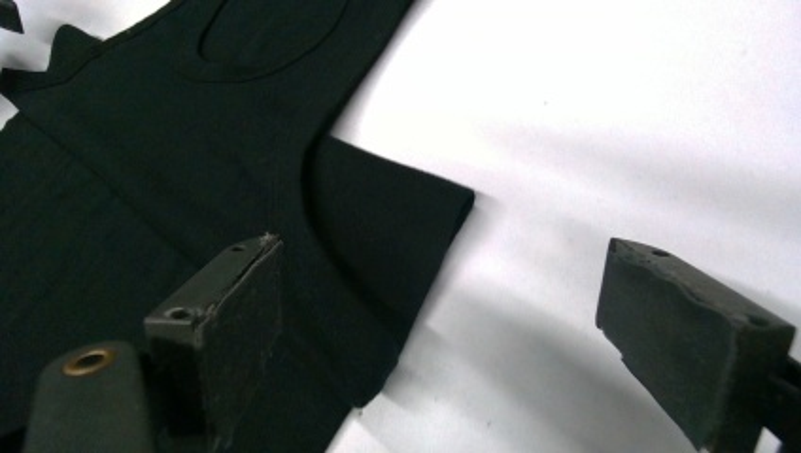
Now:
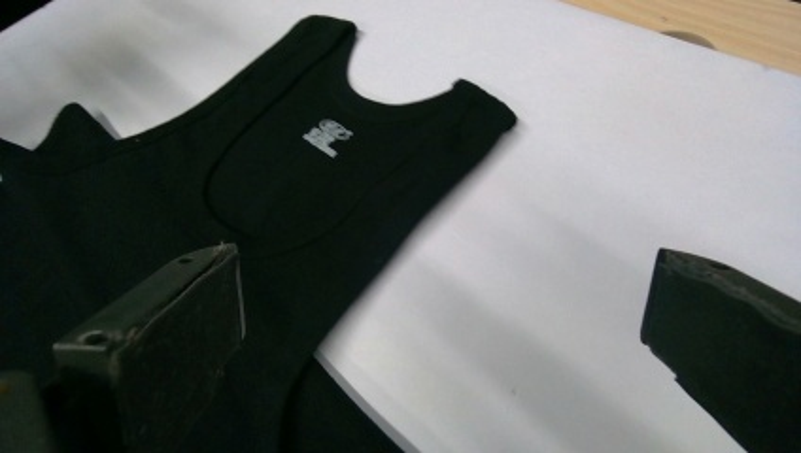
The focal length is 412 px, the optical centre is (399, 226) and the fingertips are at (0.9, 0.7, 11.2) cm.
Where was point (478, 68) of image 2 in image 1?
out of view
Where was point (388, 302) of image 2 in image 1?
[393, 72]
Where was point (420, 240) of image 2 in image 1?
[415, 20]
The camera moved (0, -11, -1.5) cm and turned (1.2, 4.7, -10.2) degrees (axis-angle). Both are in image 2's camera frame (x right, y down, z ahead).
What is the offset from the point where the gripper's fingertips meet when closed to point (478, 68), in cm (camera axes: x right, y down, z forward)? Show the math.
In image 1: out of view, so can't triangulate
Depth by eye ≈ 28.1 cm
Right of the camera = (x − centre x) × depth ÷ focal length = (478 − 399) × 28.1 ÷ 412 = 5.4 cm
Down from the camera = (y − centre y) × depth ÷ focal length = (68 − 226) × 28.1 ÷ 412 = -10.8 cm
From the fingertips = (right, down, depth) − fingertips = (5.4, -10.8, 28.1) − (0.9, 0.7, 11.2) = (4.5, -11.5, 16.9) cm
Would the fingertips close on that exact spot? no
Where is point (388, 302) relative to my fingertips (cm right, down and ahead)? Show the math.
In image 1: (393, 72)
Lens distortion: small
Corrected for the turn = (393, 72) rotated by (-1.2, -4.7, 10.2) degrees = (386, 80)
Parallax in y = 80 − 302 = -222 px
Pixels from centre = 80 − 226 = -146 px
Depth = (focal length × move down − pixels from centre × move ahead) ÷ parallax = (412 × (-11) − (-146) × (-1.5)) ÷ (-222) = (-4532 − 219) ÷ (-222) = -4751 ÷ (-222) = 21.4 cm
Right of the camera = (x − centre x) × depth ÷ focal length = (388 − 399) × 21.4 ÷ 412 = -0.6 cm
Down from the camera = (y − centre y) × depth ÷ focal length = (302 − 226) × 21.4 ÷ 412 = 3.9 cm
From the fingertips = (right, down, depth) − fingertips = (-0.6, 3.9, 21.4) − (0.9, 0.7, 11.2) = (-1.5, 3.2, 10.2) cm
Would the fingertips close on that exact spot? no
